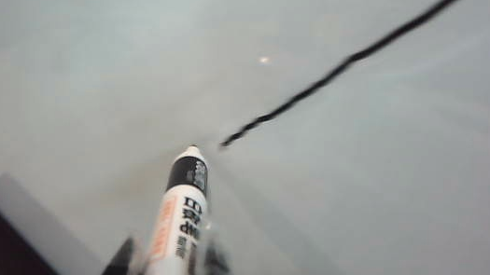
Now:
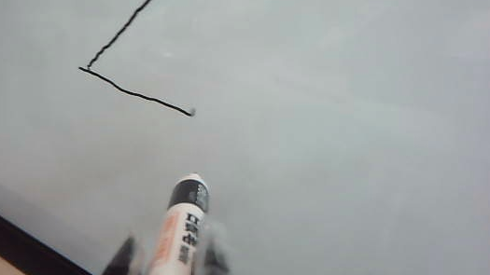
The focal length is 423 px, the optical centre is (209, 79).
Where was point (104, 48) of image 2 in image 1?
[268, 121]
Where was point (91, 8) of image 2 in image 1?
[250, 45]
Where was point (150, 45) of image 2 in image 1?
[385, 133]
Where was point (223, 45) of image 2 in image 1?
out of view
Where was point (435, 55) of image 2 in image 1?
out of view
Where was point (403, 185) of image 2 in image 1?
out of view
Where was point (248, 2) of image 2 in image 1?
out of view
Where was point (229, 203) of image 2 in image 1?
out of view
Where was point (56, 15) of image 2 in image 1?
[180, 51]
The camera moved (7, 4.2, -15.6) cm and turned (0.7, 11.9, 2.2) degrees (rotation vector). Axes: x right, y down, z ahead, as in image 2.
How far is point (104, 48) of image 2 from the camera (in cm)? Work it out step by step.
Match in image 1: (268, 121)
Lens distortion: small
With the camera's turn undone = (268, 121) rotated by (-0.7, -11.9, -2.2) degrees = (181, 125)
Disparity in x = 181 - 104 = 77 px
Pixels from centre = 181 - 209 = -28 px
Depth = (focal length * move right - pixels from centre * move ahead) / disparity = (423 * 7 - (-28) * (-15.6)) / 77 = (2961 - 436.8) / 77 = 2524.2 / 77 = 32.8 cm
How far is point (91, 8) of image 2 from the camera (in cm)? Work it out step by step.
Match in image 1: (250, 45)
Lens distortion: small
With the camera's turn undone = (250, 45) rotated by (-0.7, -11.9, -2.2) degrees = (161, 50)
Disparity in x = 161 - 91 = 70 px
Pixels from centre = 161 - 209 = -48 px
Depth = (focal length * move right - pixels from centre * move ahead) / disparity = (423 * 7 - (-48) * (-15.6)) / 70 = (2961 - 748.8) / 70 = 2212.2 / 70 = 31.6 cm
